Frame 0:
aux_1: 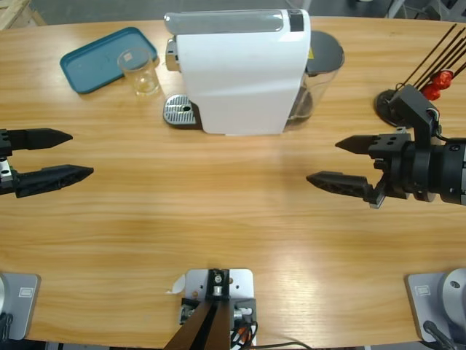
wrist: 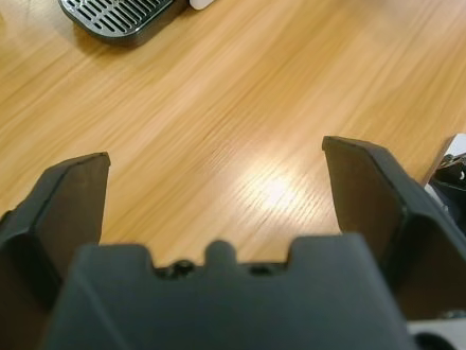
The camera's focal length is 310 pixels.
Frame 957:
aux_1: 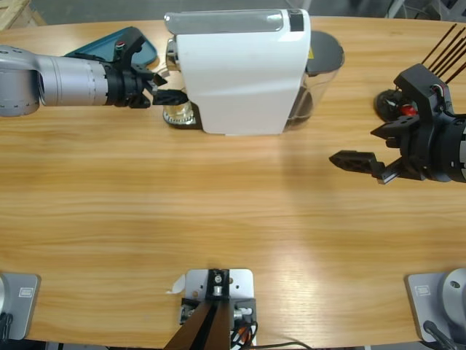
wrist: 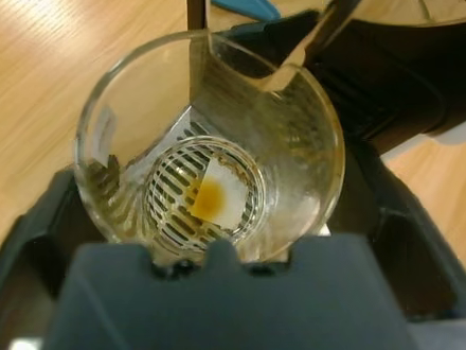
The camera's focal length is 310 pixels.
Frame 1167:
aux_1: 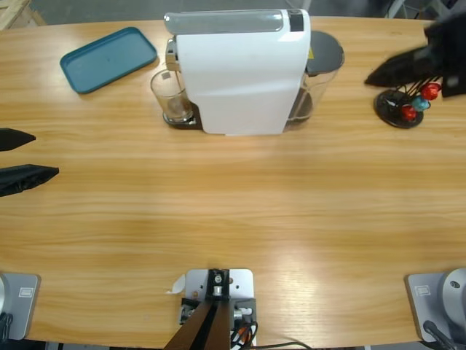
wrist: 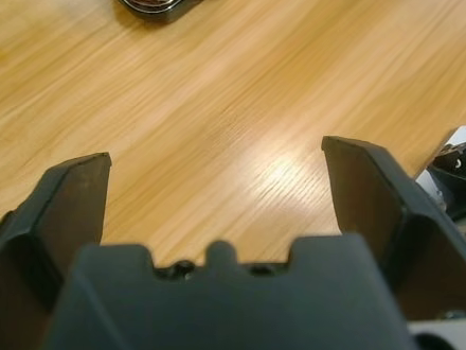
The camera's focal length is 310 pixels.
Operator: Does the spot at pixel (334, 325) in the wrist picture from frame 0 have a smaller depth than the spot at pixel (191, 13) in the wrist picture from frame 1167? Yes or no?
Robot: yes
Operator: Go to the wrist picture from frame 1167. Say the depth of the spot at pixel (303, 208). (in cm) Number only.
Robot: 30.9
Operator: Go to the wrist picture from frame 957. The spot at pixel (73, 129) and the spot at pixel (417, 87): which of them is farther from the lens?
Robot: spot at pixel (73, 129)
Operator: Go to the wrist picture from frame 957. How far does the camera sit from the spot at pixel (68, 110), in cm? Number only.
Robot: 19.3
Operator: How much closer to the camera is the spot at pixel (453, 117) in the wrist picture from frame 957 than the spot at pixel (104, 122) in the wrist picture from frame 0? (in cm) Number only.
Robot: 18.2
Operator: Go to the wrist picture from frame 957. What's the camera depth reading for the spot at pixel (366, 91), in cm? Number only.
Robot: 9.3
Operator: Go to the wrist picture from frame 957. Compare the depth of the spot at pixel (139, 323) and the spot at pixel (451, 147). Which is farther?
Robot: spot at pixel (451, 147)
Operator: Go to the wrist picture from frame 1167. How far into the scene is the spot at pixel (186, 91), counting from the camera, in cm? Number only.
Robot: 31.1
